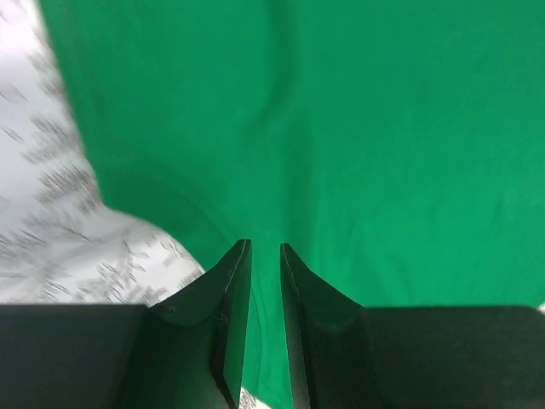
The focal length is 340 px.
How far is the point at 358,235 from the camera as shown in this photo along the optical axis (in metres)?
0.237

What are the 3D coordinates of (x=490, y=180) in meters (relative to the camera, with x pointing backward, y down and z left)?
(-0.263, -0.022, -0.179)

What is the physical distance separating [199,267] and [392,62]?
0.167 m

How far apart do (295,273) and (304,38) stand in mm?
130

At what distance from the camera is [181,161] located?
0.175m

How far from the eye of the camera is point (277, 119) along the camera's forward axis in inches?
7.28

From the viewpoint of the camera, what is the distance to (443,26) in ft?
0.657

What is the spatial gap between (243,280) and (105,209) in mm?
97

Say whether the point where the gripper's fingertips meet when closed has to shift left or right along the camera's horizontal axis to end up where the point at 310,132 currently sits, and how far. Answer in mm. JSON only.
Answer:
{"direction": "right", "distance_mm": 27}

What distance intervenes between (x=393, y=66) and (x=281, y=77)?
0.073 meters

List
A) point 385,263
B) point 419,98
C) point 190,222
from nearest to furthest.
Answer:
1. point 190,222
2. point 419,98
3. point 385,263

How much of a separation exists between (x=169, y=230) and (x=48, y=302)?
0.077 meters

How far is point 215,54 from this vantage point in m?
0.162

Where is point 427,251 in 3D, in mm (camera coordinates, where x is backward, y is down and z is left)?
(-270, 36, -131)

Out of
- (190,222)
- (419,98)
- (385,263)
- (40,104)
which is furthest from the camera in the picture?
(385,263)

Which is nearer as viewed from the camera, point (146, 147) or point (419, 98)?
point (146, 147)

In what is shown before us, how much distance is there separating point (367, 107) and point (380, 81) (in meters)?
0.017

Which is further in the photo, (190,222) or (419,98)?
(419,98)

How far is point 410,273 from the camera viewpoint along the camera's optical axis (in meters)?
0.272

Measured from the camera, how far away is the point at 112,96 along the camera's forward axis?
0.504ft

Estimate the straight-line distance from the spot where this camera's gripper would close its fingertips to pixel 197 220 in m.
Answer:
0.056

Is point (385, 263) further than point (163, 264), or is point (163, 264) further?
point (385, 263)

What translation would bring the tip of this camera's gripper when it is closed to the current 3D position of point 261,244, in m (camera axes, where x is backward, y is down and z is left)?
(-0.060, 0.005, 0.001)

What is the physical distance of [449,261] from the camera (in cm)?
28.4

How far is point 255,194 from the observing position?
19.6 cm

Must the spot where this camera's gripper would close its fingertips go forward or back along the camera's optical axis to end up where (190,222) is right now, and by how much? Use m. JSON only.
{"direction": "forward", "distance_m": 0.039}

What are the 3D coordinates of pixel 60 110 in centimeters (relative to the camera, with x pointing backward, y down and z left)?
(-14.8, -4.4, 9.2)
